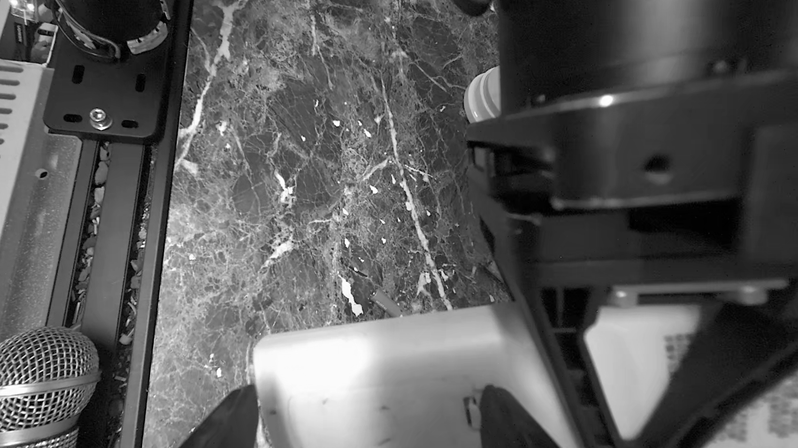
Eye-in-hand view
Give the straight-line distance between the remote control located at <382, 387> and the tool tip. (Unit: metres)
0.01 meters
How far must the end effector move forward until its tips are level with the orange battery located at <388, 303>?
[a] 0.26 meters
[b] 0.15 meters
b
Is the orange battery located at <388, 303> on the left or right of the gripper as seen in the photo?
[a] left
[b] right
b
